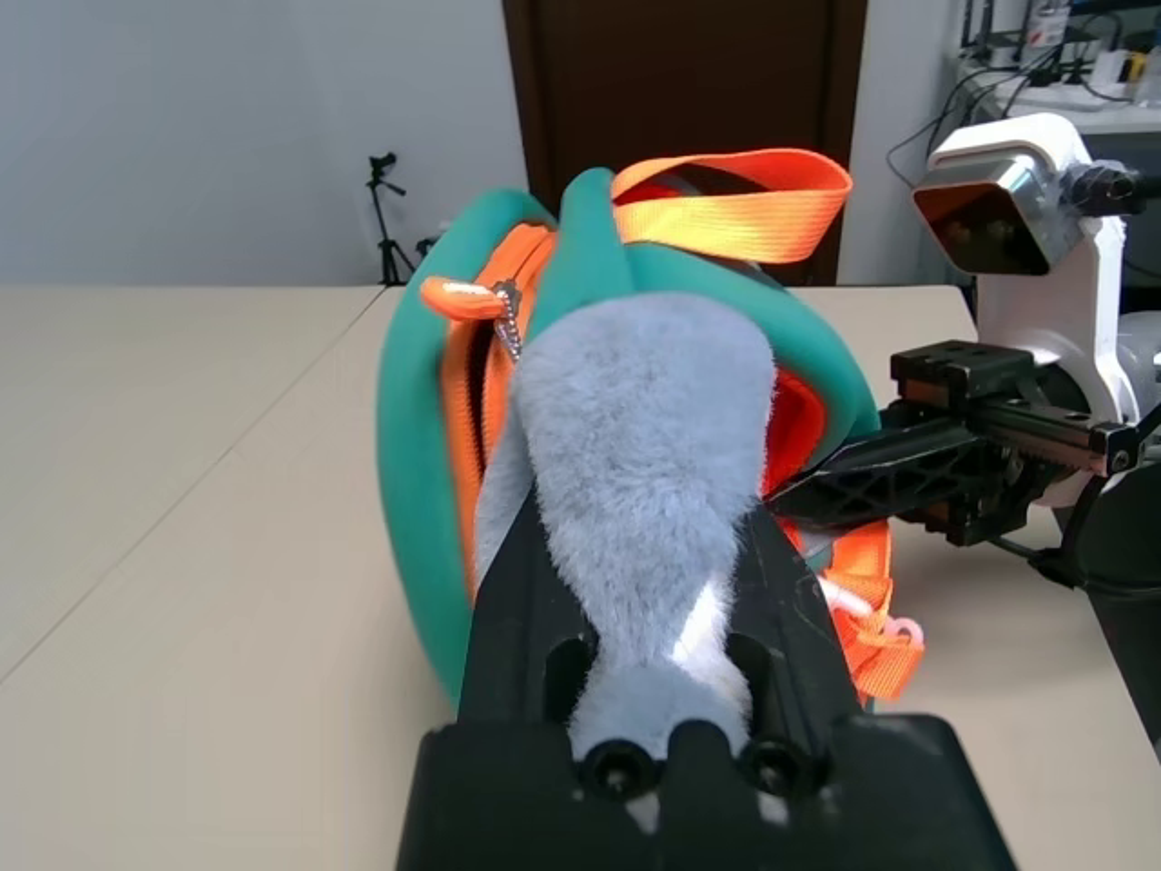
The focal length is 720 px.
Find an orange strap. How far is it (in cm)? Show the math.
Location: (775, 225)
Endpoints: (617, 205), (840, 205)
Apparent span = 840 - 617 = 223 px
True span ~ 6.7 cm
Depth = focal length * true span / apparent span = 720 * 6.7 / 223 = 21.6 cm
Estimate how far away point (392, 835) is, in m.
0.316
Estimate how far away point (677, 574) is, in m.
0.088
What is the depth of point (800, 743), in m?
0.068
